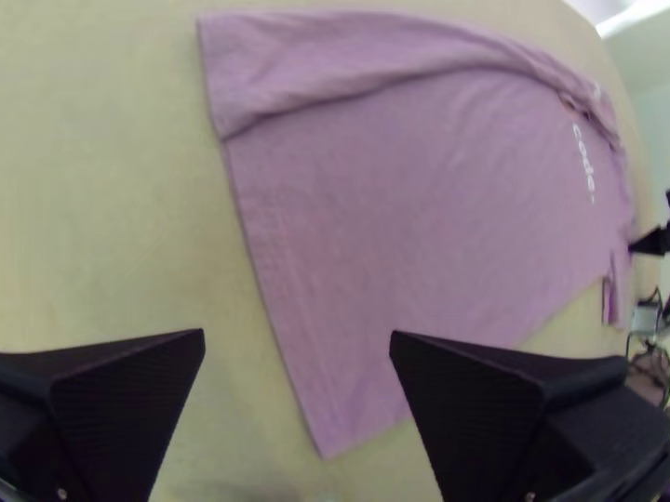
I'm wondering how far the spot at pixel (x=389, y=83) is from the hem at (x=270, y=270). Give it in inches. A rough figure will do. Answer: Roughly 7 in
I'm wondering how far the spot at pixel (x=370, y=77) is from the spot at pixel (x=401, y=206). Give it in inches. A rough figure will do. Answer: Roughly 4 in
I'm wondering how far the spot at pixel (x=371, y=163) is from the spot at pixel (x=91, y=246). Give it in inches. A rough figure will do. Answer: Roughly 8 in
